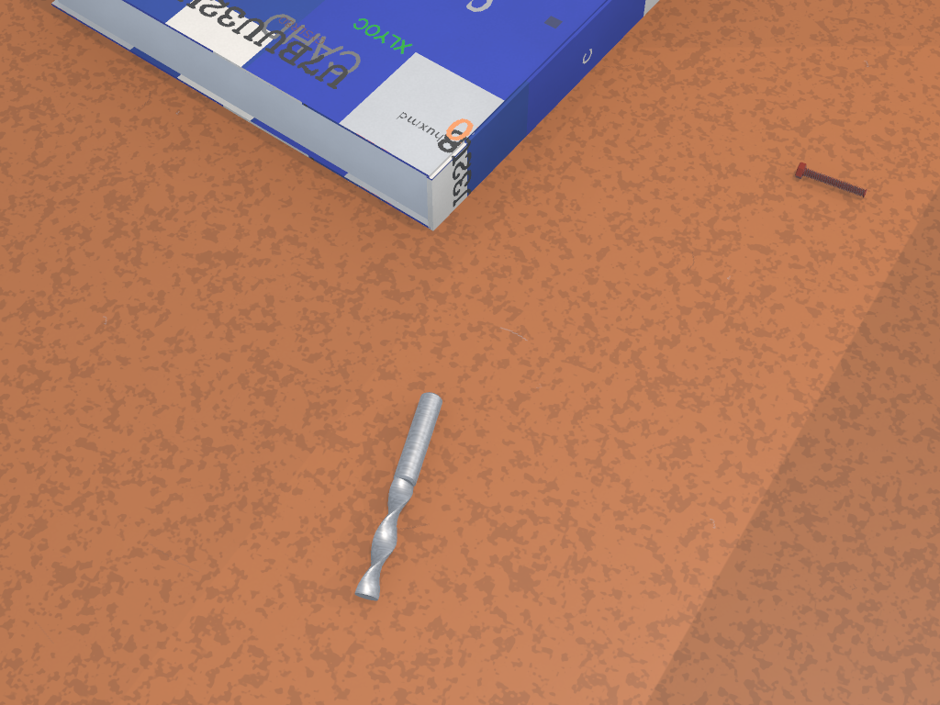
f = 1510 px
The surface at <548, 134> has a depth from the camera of 49 cm.
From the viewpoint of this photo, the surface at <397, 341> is 45 cm away.
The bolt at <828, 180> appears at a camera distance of 48 cm.
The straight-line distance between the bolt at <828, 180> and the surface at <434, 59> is 13 cm.
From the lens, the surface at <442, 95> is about 47 cm away.
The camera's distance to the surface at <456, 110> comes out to 47 cm.
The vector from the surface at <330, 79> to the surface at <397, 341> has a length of 9 cm.
